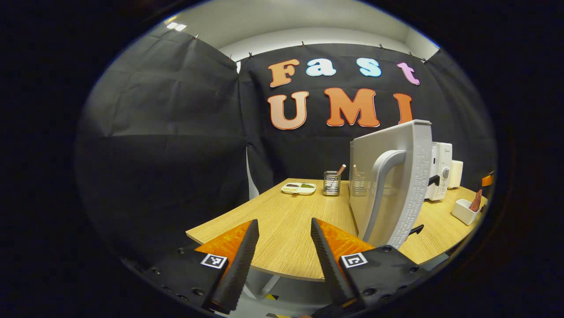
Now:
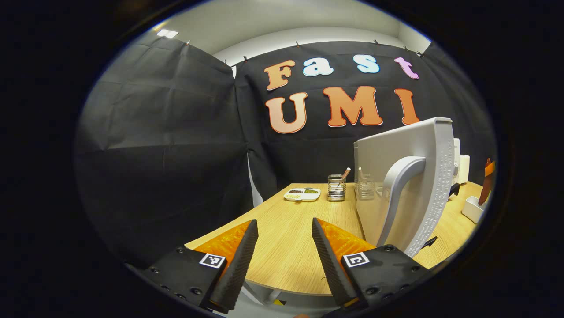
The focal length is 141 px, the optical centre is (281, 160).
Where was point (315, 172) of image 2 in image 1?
[311, 168]
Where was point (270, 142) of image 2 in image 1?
[270, 137]
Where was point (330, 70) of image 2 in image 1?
[333, 71]
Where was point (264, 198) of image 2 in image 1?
[260, 191]
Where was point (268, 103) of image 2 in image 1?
[270, 100]
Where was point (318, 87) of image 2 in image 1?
[320, 87]
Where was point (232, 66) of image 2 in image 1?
[237, 61]
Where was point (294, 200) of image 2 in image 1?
[291, 193]
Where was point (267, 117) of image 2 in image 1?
[268, 113]
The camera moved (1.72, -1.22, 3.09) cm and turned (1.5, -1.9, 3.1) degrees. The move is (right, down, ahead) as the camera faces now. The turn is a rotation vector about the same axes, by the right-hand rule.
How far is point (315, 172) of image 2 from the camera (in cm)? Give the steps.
Same point in image 1: (311, 168)
Lens distortion: small
With the camera's turn undone = (311, 168) rotated by (-1.5, 1.9, -3.1) degrees = (316, 170)
Shift in y = 170 - 172 = -2 px, too small to triangulate
Depth by eye ≈ 94.0 cm
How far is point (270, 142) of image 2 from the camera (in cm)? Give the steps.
Same point in image 1: (270, 137)
Lens distortion: small
With the camera's turn undone = (270, 137) rotated by (-1.5, 1.9, -3.1) degrees = (274, 141)
Shift in x = 274 - 270 = 4 px, too small to triangulate
Depth by eye ≈ 101.9 cm
